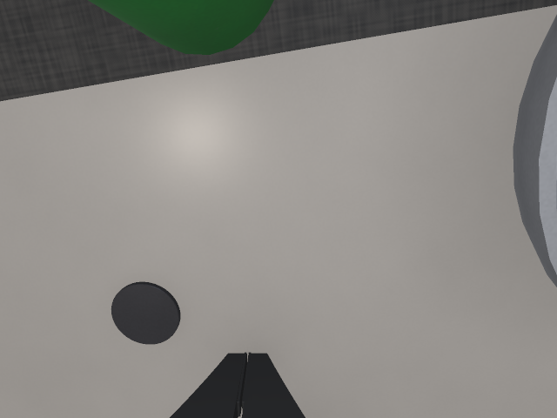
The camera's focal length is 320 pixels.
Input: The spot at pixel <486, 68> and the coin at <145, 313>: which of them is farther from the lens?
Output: The coin at <145, 313>.
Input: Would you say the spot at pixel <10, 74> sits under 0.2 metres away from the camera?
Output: Yes.
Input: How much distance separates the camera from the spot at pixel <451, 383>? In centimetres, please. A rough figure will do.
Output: 12 centimetres.
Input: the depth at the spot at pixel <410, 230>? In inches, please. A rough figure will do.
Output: 4 inches.
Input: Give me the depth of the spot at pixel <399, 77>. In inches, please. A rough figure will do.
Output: 4 inches.
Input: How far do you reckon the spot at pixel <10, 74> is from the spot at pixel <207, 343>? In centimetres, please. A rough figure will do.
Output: 11 centimetres.
